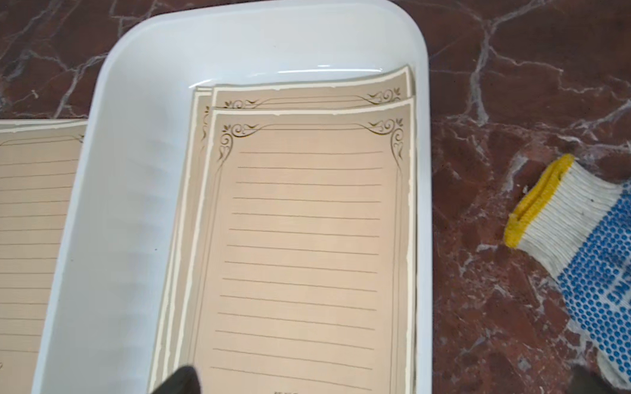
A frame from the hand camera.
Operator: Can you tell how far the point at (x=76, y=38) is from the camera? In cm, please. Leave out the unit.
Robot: 44.9
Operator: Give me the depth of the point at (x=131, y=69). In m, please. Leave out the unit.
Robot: 0.341
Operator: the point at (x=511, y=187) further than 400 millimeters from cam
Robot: no
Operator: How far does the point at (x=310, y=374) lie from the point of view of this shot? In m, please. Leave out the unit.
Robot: 0.306
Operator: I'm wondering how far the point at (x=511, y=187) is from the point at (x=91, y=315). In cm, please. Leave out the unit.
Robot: 31.7
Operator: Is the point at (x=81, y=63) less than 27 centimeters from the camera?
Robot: no
